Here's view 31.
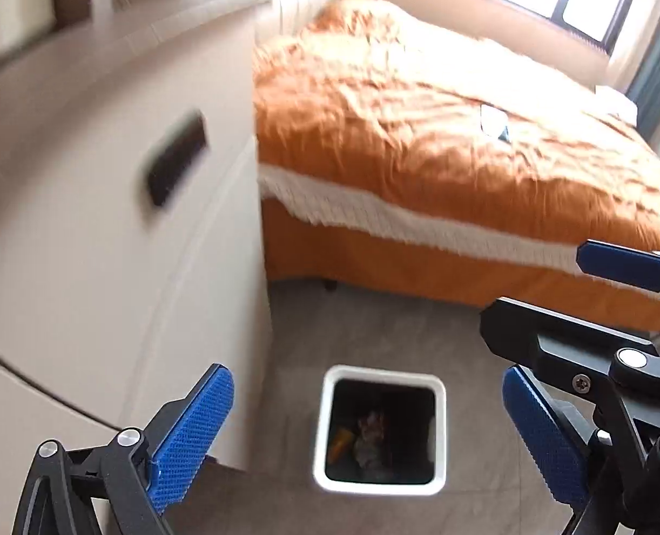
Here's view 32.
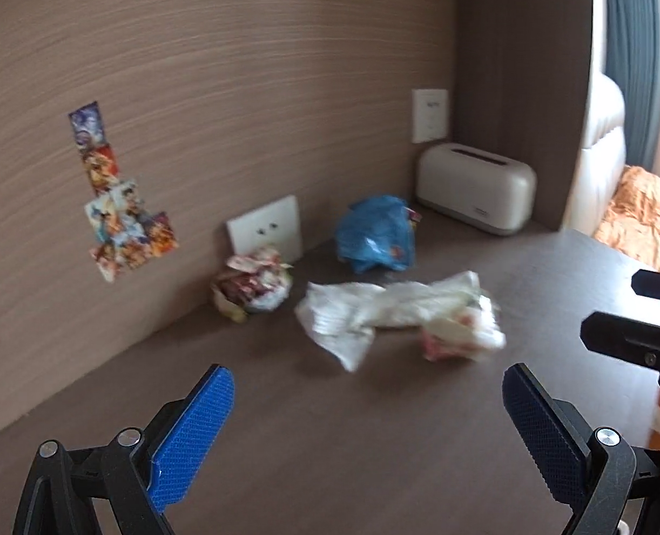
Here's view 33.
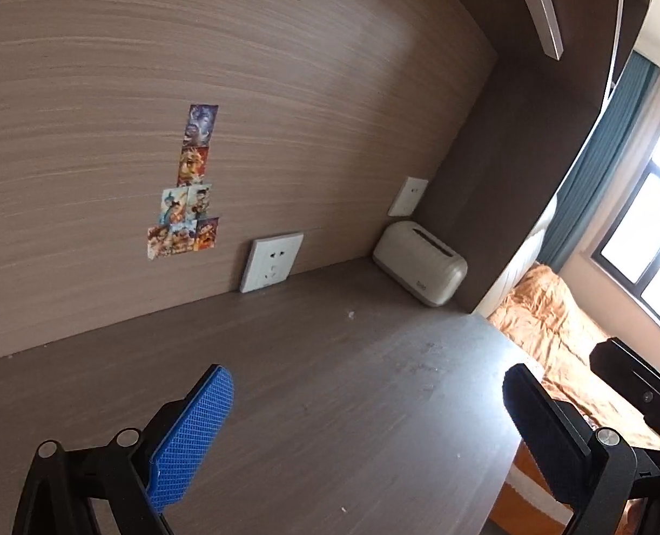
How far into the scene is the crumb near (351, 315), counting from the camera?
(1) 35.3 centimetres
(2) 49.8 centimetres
(2) 49.8 centimetres
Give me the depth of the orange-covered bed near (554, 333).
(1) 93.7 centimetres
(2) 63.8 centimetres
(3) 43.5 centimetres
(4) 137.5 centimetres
(4) 137.5 centimetres
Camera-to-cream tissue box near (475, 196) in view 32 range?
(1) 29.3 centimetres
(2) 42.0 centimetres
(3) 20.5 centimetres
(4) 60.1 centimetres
(2) 42.0 centimetres
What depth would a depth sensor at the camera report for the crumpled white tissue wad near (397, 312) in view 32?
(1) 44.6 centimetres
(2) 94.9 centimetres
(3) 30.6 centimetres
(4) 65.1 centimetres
(3) 30.6 centimetres
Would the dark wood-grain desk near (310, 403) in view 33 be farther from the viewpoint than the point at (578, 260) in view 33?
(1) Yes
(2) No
(2) No
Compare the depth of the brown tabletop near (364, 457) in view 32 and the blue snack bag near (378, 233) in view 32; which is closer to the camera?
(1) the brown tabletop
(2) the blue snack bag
(1) the brown tabletop
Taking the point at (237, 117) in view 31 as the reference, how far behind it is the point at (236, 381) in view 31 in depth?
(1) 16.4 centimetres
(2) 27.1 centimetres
(1) 16.4 centimetres
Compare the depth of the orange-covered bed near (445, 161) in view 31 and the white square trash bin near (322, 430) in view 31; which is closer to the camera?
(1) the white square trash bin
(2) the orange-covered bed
(1) the white square trash bin
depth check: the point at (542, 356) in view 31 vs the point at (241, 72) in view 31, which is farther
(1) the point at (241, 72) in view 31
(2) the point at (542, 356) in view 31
(1) the point at (241, 72) in view 31
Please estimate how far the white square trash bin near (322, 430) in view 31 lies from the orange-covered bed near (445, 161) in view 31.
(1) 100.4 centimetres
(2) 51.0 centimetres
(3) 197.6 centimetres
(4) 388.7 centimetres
(2) 51.0 centimetres
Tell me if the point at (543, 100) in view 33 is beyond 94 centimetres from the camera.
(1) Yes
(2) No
(2) No
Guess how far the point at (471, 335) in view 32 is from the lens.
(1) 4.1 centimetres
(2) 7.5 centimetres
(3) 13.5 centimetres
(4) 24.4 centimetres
(4) 24.4 centimetres
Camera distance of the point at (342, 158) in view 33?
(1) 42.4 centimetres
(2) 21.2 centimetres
(1) 42.4 centimetres
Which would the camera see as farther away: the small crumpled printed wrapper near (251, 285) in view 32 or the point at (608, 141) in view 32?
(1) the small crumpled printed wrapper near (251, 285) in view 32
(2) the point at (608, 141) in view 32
(2) the point at (608, 141) in view 32
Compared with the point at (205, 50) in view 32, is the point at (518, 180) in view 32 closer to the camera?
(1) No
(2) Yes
(1) No
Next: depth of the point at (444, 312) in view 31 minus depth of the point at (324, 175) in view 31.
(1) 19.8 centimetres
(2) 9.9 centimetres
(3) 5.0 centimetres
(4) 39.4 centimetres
(4) 39.4 centimetres
